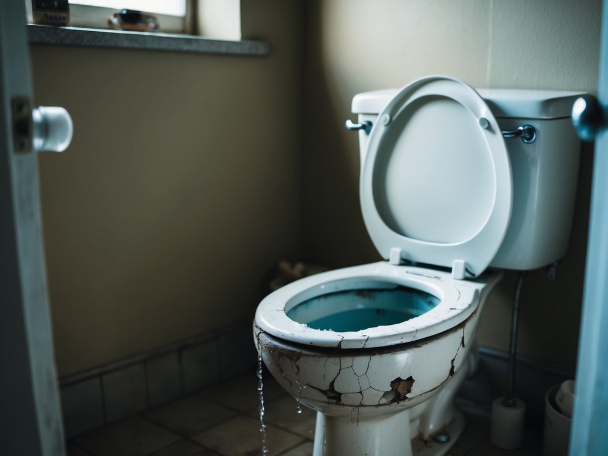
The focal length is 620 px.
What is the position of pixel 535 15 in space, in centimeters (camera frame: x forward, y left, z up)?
(140, -52, 48)

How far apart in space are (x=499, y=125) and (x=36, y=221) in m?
1.01

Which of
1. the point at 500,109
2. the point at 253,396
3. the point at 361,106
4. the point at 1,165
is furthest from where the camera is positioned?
the point at 253,396

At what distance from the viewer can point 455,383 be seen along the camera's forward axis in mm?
1466

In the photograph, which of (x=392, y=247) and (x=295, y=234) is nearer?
(x=392, y=247)

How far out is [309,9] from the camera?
1.87 metres

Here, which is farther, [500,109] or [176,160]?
[176,160]

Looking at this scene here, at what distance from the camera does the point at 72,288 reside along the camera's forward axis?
152 centimetres

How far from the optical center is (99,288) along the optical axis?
61.7 inches

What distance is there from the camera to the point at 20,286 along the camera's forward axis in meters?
0.53

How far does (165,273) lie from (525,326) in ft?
3.11

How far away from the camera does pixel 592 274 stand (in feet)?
1.90

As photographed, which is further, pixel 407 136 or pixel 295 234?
pixel 295 234

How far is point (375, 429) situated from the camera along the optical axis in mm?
1241

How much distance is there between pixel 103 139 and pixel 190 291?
491mm

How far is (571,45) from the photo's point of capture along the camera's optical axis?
53.2 inches

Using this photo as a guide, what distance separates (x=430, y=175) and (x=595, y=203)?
83 centimetres

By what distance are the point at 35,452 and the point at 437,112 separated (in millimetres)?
1051

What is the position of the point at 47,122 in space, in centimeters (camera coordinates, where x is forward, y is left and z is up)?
(54, 22, 9)

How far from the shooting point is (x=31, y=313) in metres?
0.54

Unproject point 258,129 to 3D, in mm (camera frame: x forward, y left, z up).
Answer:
(1834, 133, 290)

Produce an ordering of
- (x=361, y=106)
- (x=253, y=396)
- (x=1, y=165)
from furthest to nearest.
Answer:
(x=253, y=396) → (x=361, y=106) → (x=1, y=165)

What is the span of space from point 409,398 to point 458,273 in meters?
0.34
